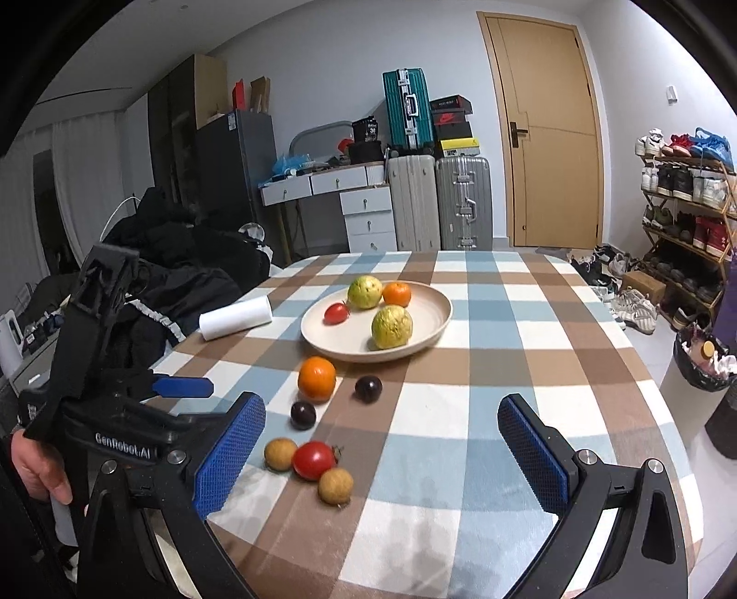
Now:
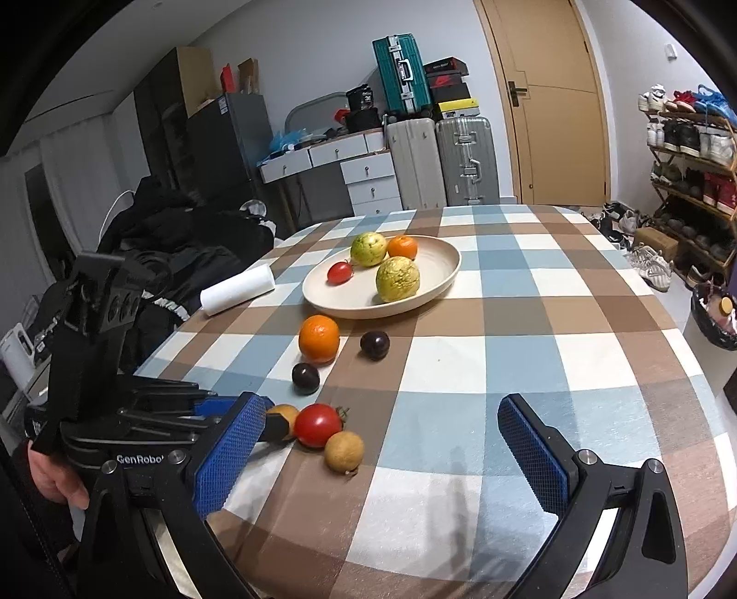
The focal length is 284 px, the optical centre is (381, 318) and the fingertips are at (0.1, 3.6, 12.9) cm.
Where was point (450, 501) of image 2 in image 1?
[432, 532]
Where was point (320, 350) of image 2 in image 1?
[318, 390]
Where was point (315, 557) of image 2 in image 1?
[311, 575]
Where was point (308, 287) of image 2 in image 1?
[306, 325]
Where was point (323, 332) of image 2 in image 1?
[321, 374]
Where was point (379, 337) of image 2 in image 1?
[372, 382]
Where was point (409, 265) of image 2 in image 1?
[404, 315]
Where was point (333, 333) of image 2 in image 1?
[331, 375]
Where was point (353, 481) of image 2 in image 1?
[345, 511]
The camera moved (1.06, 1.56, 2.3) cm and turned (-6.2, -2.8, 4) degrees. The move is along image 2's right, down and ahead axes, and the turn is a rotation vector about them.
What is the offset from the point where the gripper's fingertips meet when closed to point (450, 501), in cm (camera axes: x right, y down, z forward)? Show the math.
In image 1: (432, 532)
Lens distortion: too large to triangulate
Estimated depth ≈ 13.9 cm
Right of the camera ≈ 4.1 cm
Down from the camera ≈ 10.9 cm
From the fingertips = (right, down, depth) − fingertips = (4.1, 10.9, 13.9) − (0.1, 3.6, 12.9) = (4.0, 7.3, 1.0) cm
Between the fingers? no
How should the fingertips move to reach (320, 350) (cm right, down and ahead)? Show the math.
In image 1: (318, 390)
Lens distortion: too large to triangulate
Estimated depth ≈ 24.9 cm
Right of the camera ≈ -5.5 cm
Down from the camera ≈ 2.9 cm
From the fingertips = (right, down, depth) − fingertips = (-5.5, 2.9, 24.9) − (0.1, 3.6, 12.9) = (-5.6, -0.7, 12.0) cm
Between the fingers? no
